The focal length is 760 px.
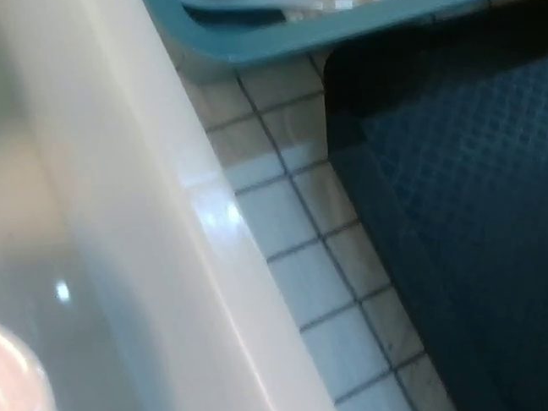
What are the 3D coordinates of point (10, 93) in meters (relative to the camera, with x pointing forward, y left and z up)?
(0.398, 0.131, 0.056)

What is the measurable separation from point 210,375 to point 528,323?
8.98 inches

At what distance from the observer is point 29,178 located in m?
0.385

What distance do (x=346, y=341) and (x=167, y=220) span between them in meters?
0.169

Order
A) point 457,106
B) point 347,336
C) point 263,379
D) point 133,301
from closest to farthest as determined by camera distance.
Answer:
point 263,379
point 133,301
point 347,336
point 457,106

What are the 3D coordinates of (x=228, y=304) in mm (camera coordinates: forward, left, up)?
(238, 14, -30)

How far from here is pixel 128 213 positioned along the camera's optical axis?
29.2cm

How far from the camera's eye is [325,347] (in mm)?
389

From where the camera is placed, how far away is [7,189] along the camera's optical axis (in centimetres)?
38.1

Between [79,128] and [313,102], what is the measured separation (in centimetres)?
16.6

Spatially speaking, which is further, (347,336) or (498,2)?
(498,2)

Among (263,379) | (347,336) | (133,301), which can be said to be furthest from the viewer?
(347,336)

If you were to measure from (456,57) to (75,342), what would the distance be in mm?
284

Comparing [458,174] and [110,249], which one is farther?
[458,174]

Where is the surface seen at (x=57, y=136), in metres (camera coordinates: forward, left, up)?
(0.351, 0.096, 0.031)

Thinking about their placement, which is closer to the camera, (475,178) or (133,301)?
(133,301)

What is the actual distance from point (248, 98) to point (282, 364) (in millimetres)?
225

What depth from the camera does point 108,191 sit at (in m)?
0.305

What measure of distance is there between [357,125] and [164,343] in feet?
0.563

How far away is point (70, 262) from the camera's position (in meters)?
0.376

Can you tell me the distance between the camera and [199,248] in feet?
0.799

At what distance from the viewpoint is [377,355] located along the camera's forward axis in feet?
1.296

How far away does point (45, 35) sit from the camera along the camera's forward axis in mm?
314
